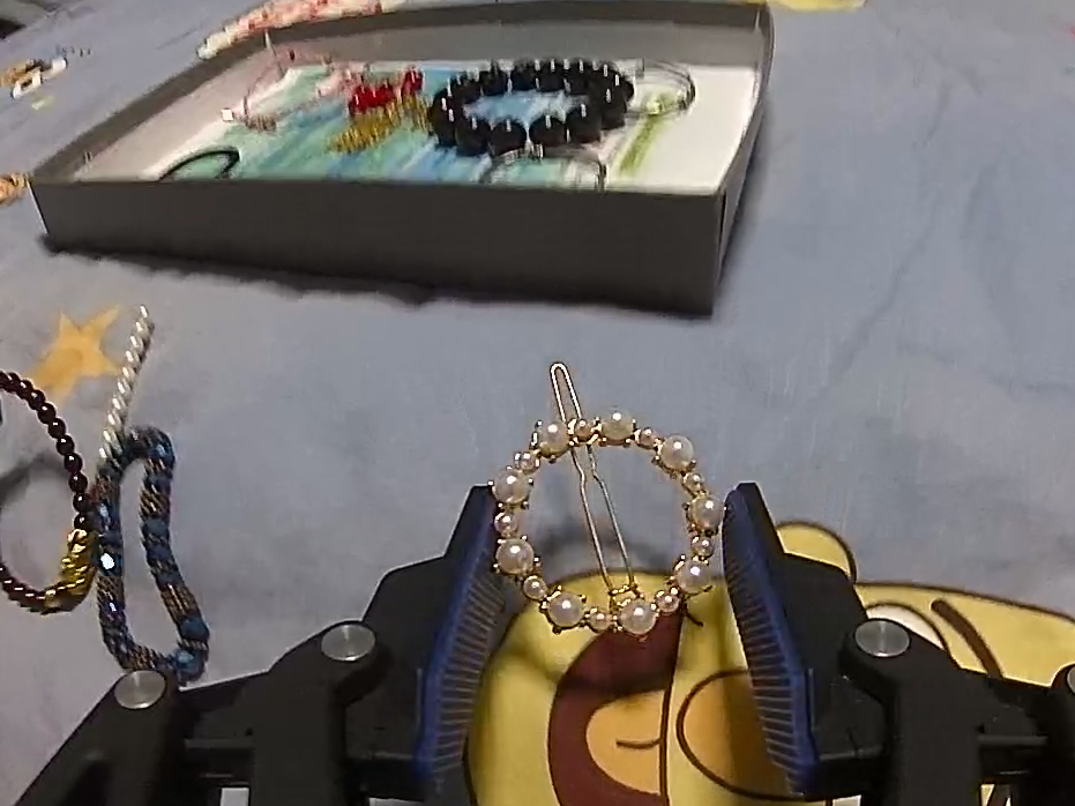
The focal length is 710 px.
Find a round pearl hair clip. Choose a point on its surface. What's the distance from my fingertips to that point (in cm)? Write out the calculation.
Where the fingertips would meet: pixel (613, 532), depth ≈ 12.9 cm
Round pearl hair clip: pixel (632, 613), depth ≈ 12.2 cm
Ahead = object depth - fingertip depth = 12.2 - 12.9 = -0.7 cm
Right of the fingertips ≈ 0.3 cm
Down from the fingertips ≈ 1.4 cm
Distance = √(ahead² + right² + down²) = √((-0.7)² + 0.3² + 1.4²) = 1.6 cm
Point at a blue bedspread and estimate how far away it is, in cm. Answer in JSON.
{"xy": [1055, 346], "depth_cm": 16.7}
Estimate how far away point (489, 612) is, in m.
0.107
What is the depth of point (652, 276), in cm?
17.9
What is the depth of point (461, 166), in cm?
26.0
